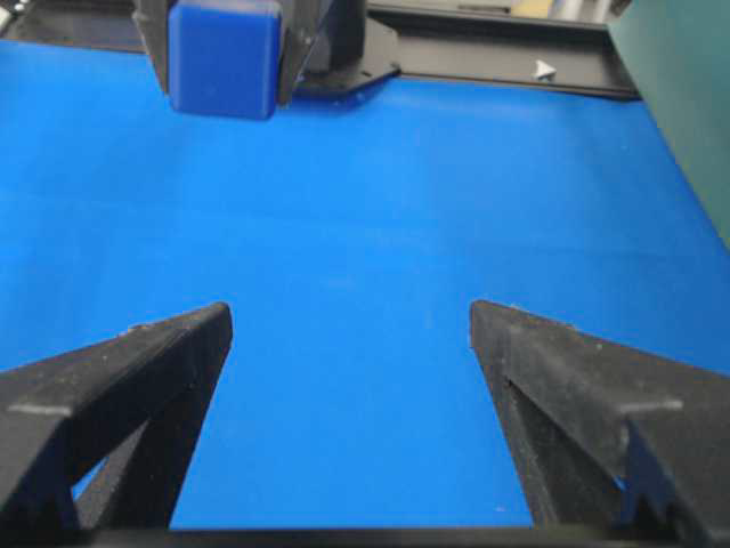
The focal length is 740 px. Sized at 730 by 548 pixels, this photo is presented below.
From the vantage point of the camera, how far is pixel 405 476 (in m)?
0.43

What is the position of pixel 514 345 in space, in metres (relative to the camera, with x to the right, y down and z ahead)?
(0.026, 0.010, 0.127)

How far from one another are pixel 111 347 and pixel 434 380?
1.246ft

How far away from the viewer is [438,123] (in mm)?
695

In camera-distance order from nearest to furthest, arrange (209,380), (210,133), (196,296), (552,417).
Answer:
(552,417)
(209,380)
(196,296)
(210,133)

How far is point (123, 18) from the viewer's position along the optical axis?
797 millimetres

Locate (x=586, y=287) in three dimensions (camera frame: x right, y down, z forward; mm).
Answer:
(171, 2, 563)

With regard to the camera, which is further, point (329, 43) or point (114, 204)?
point (329, 43)

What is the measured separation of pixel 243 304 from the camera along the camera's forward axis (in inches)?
19.96

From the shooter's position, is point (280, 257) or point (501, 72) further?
point (501, 72)

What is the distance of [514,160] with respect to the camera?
0.67 meters

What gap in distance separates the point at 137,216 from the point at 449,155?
27.6 centimetres

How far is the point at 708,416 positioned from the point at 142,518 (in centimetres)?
8.3

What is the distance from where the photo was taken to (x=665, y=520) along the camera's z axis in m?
0.08

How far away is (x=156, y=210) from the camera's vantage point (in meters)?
0.56

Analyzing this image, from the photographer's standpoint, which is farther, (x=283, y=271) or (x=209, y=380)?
(x=283, y=271)

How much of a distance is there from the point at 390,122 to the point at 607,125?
0.22 m

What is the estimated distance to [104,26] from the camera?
77.7 cm

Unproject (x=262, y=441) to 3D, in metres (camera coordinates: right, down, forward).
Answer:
(-0.057, 0.091, 0.430)

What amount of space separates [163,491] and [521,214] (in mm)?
531

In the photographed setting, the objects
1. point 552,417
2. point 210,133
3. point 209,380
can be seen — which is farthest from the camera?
point 210,133

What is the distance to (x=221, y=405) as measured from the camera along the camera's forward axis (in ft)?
1.45

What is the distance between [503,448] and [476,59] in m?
0.48
